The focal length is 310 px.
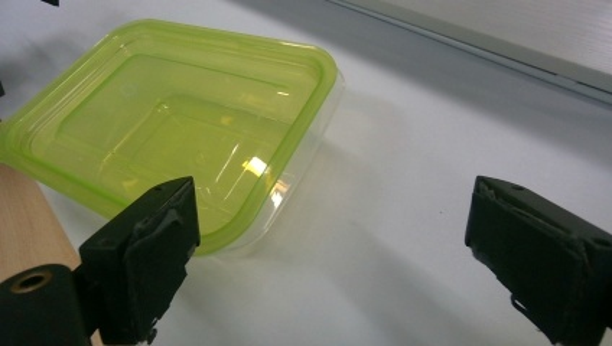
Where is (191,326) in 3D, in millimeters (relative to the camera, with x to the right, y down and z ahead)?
(-52, 70, 142)

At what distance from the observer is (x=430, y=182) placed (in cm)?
15.8

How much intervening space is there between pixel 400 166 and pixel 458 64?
0.283 feet

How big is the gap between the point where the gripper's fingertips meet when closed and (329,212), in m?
0.05

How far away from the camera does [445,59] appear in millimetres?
201

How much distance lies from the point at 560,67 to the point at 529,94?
19 millimetres

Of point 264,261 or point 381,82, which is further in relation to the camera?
point 381,82

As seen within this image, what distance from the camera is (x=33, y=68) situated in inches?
10.86

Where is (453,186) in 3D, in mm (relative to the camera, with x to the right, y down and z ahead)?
(74, 7, 155)

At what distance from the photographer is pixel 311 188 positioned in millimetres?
168

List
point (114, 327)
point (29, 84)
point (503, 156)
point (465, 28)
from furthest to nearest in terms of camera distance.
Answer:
point (29, 84) → point (465, 28) → point (503, 156) → point (114, 327)

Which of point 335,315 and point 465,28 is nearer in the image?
point 335,315

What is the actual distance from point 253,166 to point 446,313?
118 millimetres

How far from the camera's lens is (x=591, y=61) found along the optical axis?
16.3cm

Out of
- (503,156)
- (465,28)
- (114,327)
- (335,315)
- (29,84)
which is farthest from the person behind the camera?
(29,84)

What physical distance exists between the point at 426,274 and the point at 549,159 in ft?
0.29

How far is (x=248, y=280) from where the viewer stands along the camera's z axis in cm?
14.8

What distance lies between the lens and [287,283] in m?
0.14

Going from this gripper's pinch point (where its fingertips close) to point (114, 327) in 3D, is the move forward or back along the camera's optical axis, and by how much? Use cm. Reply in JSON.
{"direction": "back", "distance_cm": 5.0}

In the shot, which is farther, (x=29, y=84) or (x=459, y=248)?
(x=29, y=84)

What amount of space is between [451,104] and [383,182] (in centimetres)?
6.6

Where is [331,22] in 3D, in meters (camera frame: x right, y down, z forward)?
(0.020, -0.116, 0.242)

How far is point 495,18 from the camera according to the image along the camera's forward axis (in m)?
0.19

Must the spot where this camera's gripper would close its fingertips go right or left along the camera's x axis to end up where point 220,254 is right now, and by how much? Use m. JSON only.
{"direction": "left", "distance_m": 0.052}

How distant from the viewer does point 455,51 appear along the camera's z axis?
0.668 feet

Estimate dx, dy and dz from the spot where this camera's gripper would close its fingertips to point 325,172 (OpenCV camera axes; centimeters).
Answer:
(0.2, -0.7, 5.9)

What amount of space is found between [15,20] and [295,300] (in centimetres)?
41.1
